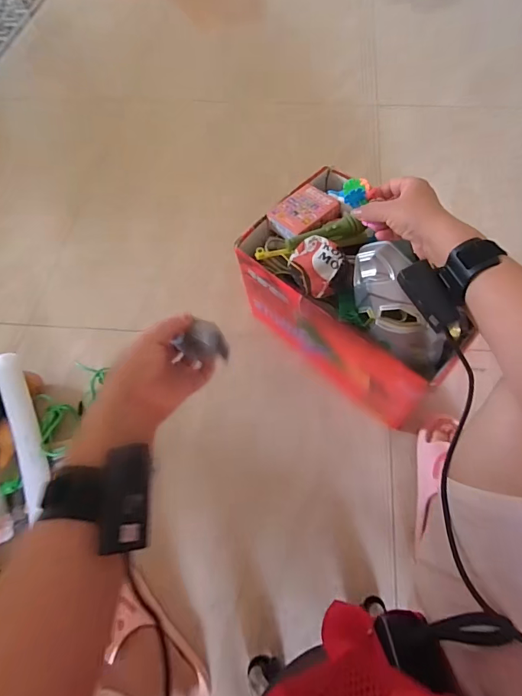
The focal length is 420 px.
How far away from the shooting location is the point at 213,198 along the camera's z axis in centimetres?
117.3

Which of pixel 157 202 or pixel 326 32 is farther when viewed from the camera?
pixel 326 32

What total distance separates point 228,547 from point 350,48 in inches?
60.53

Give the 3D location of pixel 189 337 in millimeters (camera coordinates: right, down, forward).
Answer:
(-74, -15, 456)

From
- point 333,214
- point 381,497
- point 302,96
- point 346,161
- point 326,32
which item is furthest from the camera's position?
point 326,32

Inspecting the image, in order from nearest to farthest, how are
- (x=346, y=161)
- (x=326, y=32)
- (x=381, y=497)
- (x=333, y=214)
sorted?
(x=333, y=214), (x=381, y=497), (x=346, y=161), (x=326, y=32)

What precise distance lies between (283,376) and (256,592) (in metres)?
0.366

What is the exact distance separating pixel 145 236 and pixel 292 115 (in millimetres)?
588

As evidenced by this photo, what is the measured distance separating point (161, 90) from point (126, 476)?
1294 mm

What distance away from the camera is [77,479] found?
36.5 centimetres

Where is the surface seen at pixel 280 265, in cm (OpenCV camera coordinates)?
(3.4, -14.5, 71.0)

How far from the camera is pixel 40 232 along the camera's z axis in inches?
45.16

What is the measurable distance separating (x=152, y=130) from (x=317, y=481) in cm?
106.7

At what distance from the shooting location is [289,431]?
2.843 feet

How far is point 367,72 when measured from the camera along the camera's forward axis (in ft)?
4.078

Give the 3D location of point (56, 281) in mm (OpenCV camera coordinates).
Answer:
(-500, -175, 1075)

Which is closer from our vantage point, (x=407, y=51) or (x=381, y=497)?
(x=381, y=497)

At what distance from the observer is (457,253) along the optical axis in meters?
0.380

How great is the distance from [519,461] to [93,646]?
1.161ft

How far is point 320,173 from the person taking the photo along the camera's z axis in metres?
0.763

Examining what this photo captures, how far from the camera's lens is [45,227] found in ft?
3.777

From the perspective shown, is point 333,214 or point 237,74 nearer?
point 333,214

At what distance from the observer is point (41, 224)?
45.42 inches
